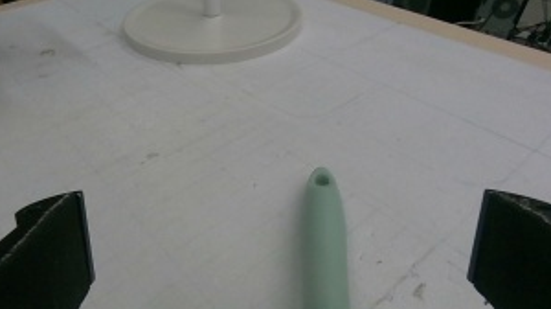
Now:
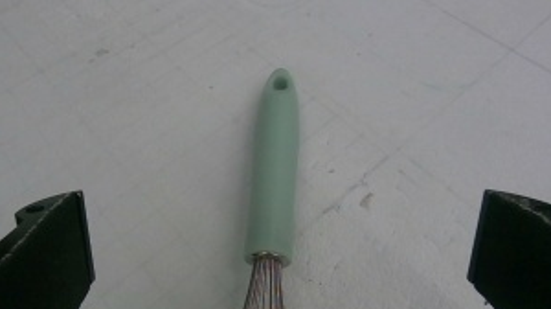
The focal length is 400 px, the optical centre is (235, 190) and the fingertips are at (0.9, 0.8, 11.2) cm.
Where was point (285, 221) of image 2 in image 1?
[344, 306]
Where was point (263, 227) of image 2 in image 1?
out of view
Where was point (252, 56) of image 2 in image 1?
[291, 158]
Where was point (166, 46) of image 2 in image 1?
[211, 150]
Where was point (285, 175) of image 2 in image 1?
[336, 264]
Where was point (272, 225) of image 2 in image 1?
out of view
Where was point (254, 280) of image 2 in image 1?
out of view
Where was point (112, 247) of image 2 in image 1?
out of view
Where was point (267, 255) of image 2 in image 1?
out of view
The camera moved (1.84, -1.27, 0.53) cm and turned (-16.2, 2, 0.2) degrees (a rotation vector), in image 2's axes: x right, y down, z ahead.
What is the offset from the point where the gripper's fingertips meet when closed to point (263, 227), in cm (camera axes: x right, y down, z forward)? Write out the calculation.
In image 1: out of view, so can't triangulate
Estimated depth ≈ 18.5 cm
Right of the camera = (x - centre x) × depth / focal length = (263 - 235) × 18.5 / 400 = 1.3 cm
Down from the camera = (y - centre y) × depth / focal length = (227 - 190) × 18.5 / 400 = 1.7 cm
From the fingertips = (right, down, depth) - fingertips = (1.3, 1.7, 18.5) - (0.9, 0.8, 11.2) = (0.4, 0.9, 7.3) cm
Would closing now pinch that exact spot? no
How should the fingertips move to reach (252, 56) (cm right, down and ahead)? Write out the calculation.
In image 1: (291, 158)
Lens distortion: small
Without the rotation = (291, 158) rotated by (16.2, -2, -0.2) degrees = (280, 38)
Shift in x = 280 - 252 = 28 px
Pixels from centre = 280 - 235 = 45 px
Depth = (focal length × move right - pixels from centre × move ahead) / shift = (400 × 1.84 - 45 × 0.53) / 28 = (736 - 23.85) / 28 = 712.15 / 28 = 25.4 cm
Right of the camera = (x - centre x) × depth / focal length = (252 - 235) × 25.4 / 400 = 1.1 cm
Down from the camera = (y - centre y) × depth / focal length = (56 - 190) × 25.4 / 400 = -8.5 cm
From the fingertips = (right, down, depth) - fingertips = (1.1, -8.5, 25.4) - (0.9, 0.8, 11.2) = (0.2, -9.3, 14.2) cm
Would closing now pinch that exact spot? no
